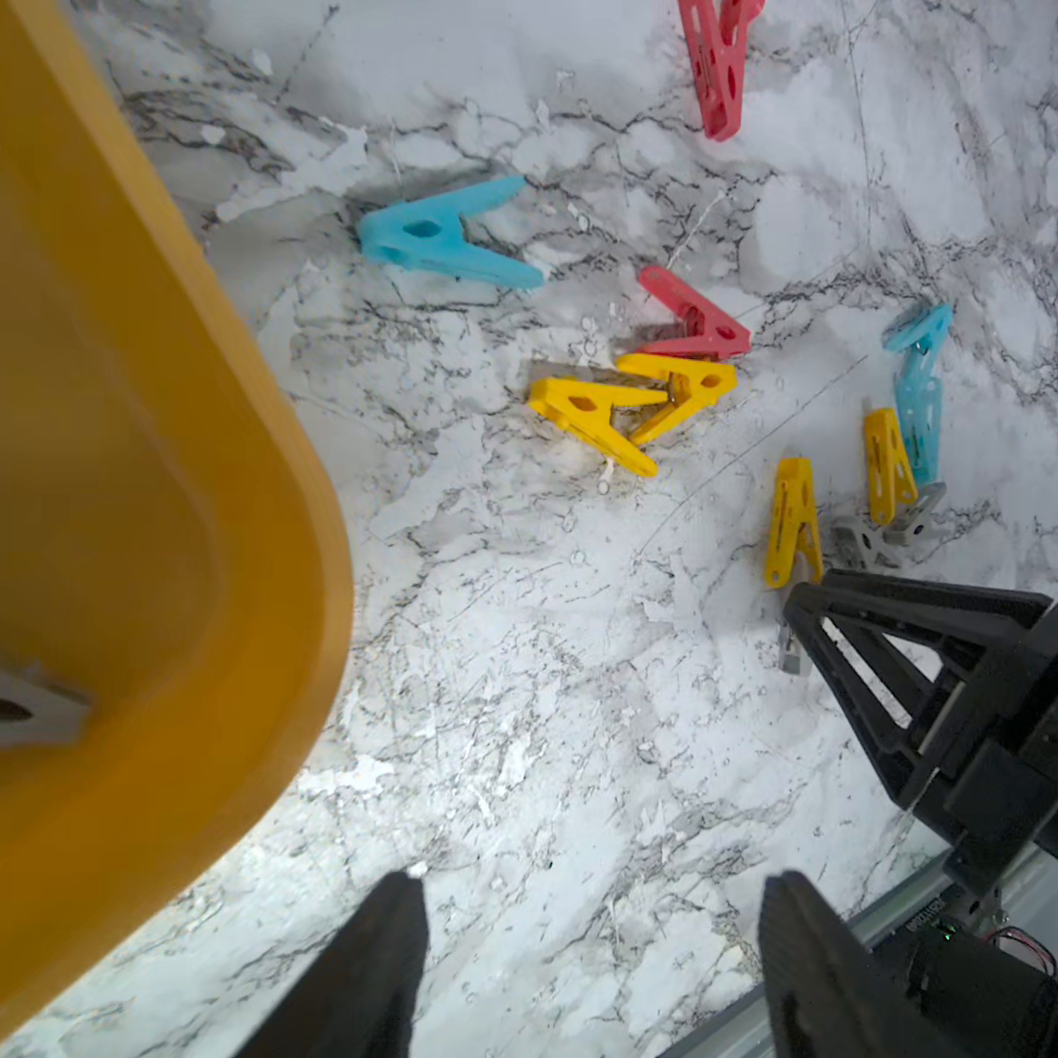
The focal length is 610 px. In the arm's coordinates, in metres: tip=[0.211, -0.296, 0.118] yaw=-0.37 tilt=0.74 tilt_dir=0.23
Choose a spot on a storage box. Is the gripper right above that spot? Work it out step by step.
Storage box: at (260, 490)
Where the gripper would land: (367, 715)
Offset right in the picture: about -0.032 m
Offset up in the picture: about 0.061 m
Picture right, in the arm's axes = (cos(yaw), sin(yaw)) = (cos(-0.37), sin(-0.37)) = (0.932, -0.362)
Picture up, in the arm's axes = (-sin(yaw), cos(yaw)) = (0.362, 0.932)
Move = offset right * picture right + offset up * picture up = -0.032 * (0.932, -0.362) + 0.061 * (0.362, 0.932) = (-0.008, 0.068) m
Goal = tip + move = (0.211, -0.296) + (-0.008, 0.068) = (0.203, -0.228) m
Length of the move = sqrt((-0.008)^2 + 0.068^2) = 0.068 m
Lined up (within 0.02 m)? 0.068 >= 0.02, so no
